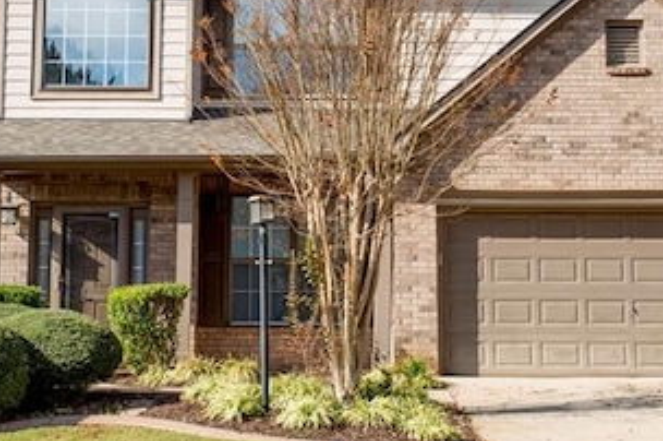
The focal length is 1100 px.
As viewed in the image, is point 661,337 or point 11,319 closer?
point 11,319

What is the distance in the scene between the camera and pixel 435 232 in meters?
15.0

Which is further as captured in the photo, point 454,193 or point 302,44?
point 454,193

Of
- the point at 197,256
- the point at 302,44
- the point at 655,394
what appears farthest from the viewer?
the point at 197,256

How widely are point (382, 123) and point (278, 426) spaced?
3222 mm

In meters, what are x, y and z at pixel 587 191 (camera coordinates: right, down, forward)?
(3.49, -0.41, 15.04)

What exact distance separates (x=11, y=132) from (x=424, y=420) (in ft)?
26.0

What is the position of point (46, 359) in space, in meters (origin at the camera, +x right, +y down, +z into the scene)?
(-2.98, 1.44, 11.61)

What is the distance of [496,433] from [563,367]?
4282 millimetres

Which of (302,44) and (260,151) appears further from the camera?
(260,151)

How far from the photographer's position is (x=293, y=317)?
1422 cm

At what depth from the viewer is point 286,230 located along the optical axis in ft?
54.6

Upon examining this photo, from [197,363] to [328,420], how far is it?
12.1 ft

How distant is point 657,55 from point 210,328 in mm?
7478

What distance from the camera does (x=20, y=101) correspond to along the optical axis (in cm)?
1589

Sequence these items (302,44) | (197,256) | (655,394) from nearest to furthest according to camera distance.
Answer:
(302,44) < (655,394) < (197,256)

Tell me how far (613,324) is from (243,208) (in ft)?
18.4

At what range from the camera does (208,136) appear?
15.5 m

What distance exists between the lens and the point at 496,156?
15.1 meters

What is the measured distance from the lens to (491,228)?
1527 centimetres

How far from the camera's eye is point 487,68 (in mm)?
14415

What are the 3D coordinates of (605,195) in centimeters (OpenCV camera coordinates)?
(373, -35, 1507)

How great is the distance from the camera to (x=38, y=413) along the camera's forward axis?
37.4 feet
